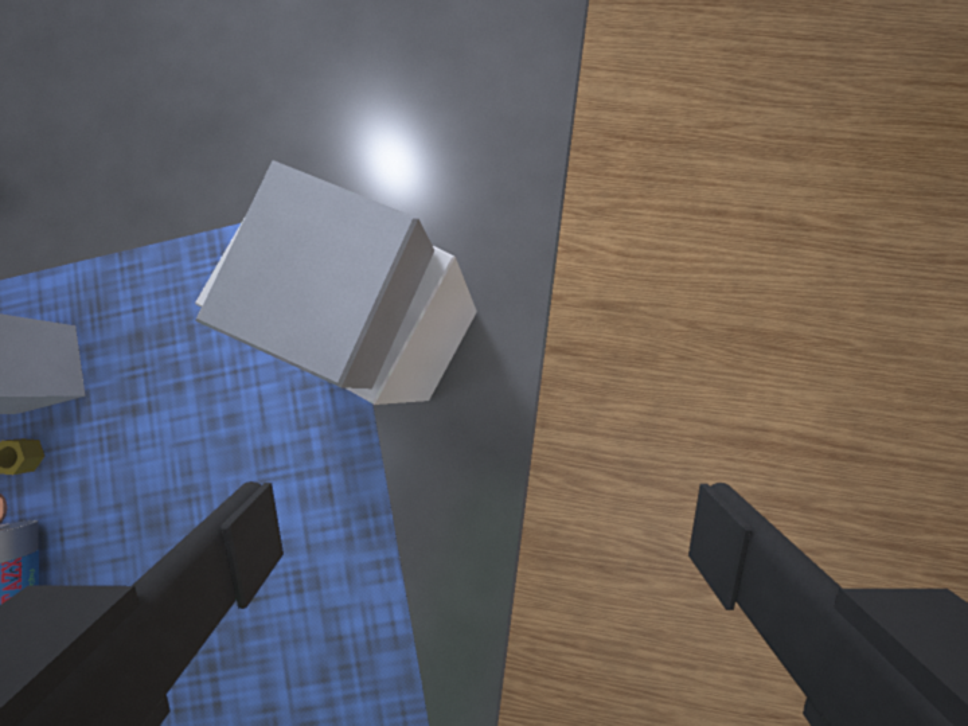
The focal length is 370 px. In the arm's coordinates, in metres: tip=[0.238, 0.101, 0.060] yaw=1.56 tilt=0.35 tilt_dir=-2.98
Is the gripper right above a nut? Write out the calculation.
Nut: pixel (20, 456)
Where the gripper would land: (498, 450)
Offset right in the image ≈ -0.281 m
Offset up in the image ≈ -0.004 m
Image right, in the arm's axes = (cos(yaw), sin(yaw)) = (cos(1.56), sin(1.56)) = (0.011, 1.000)
Image up, in the arm's axes = (-sin(yaw), cos(yaw)) = (-1.000, 0.011)
Move = offset right × image right + offset up × image up = -0.281 × (0.011, 1.000) + (-0.004) × (-1.000, 0.011) = (0.001, -0.281) m
New position = tip + move = (0.238, 0.101) + (0.001, -0.281) = (0.239, -0.180) m
Distance to move = √(0.001² + (-0.281)²) = 0.281 m
Lined up (within 0.02 m)? 0.281 ≥ 0.02, so no
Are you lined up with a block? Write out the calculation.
Block: pixel (319, 277)
Where the gripper would land: (498, 450)
Offset right in the image ≈ -0.048 m
Offset up in the image ≈ 0.064 m
Image right, in the arm's axes = (cos(yaw), sin(yaw)) = (cos(1.56), sin(1.56)) = (0.011, 1.000)
Image up, in the arm's axes = (-sin(yaw), cos(yaw)) = (-1.000, 0.011)
Move = offset right × image right + offset up × image up = -0.048 × (0.011, 1.000) + 0.064 × (-1.000, 0.011) = (-0.065, -0.047) m
New position = tip + move = (0.238, 0.101) + (-0.065, -0.047) = (0.173, 0.054) m
Distance to move = √((-0.065)² + (-0.047)²) = 0.080 m
Lined up (within 0.02 m)? 0.080 ≥ 0.02, so no
